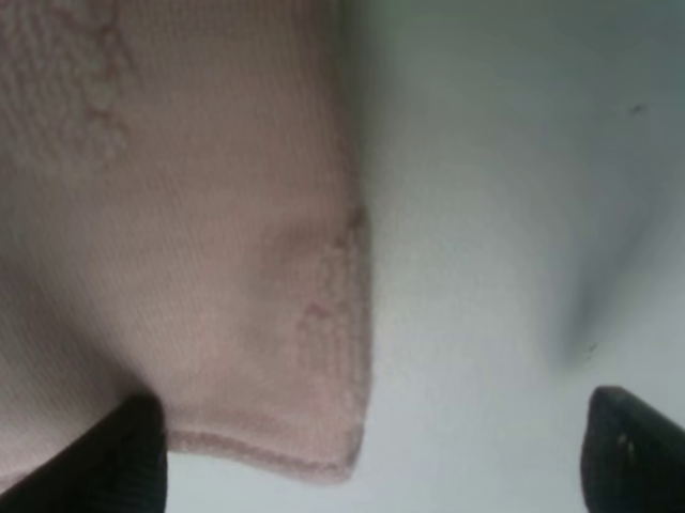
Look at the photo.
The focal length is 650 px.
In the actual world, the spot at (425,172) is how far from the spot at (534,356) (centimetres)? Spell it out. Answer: five centimetres
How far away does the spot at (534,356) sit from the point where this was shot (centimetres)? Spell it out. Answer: thirteen centimetres
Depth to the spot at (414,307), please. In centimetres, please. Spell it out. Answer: twelve centimetres
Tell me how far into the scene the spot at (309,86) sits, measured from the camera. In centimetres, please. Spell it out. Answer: ten centimetres
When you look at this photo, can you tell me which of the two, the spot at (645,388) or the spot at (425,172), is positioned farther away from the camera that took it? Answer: the spot at (645,388)
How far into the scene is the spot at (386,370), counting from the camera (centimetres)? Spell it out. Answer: thirteen centimetres
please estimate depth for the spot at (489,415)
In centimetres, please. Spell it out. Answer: fourteen centimetres
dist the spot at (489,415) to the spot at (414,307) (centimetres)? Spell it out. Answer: three centimetres
